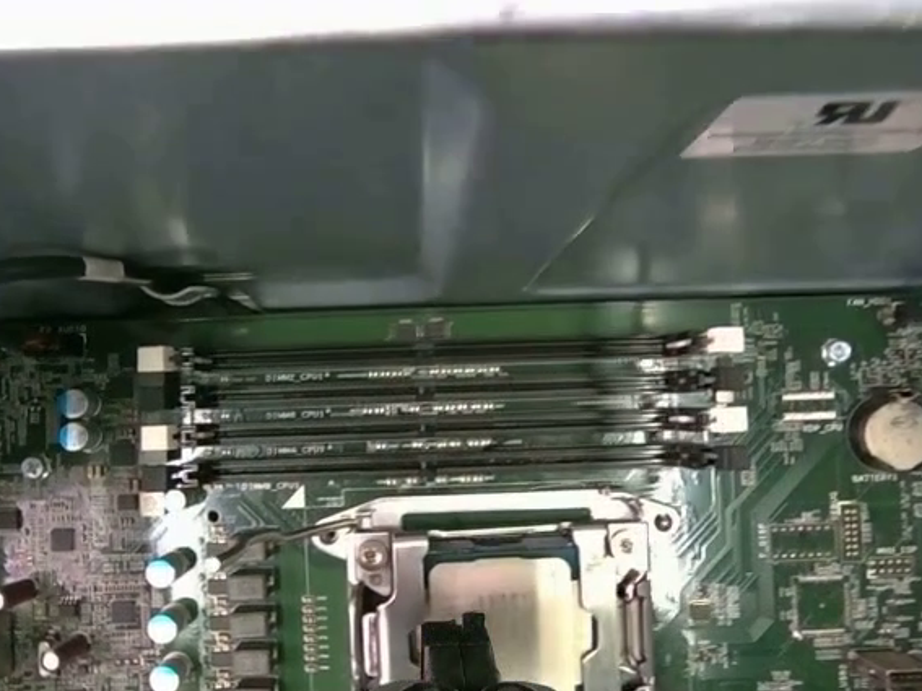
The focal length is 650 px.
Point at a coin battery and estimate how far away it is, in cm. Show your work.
Location: (893, 433)
Endpoints: (891, 387), (891, 472)
Span in pixels = 472 - 387 = 85 px
Actual span ≈ 2.3 cm
Distance = focal length * actual span / span in pixels = 650 * 2.3 / 85 = 17.6 cm
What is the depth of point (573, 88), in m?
0.065
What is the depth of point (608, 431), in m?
0.180
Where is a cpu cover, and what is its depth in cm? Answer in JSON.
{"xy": [613, 595], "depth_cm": 17.5}
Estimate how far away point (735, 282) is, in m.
0.171
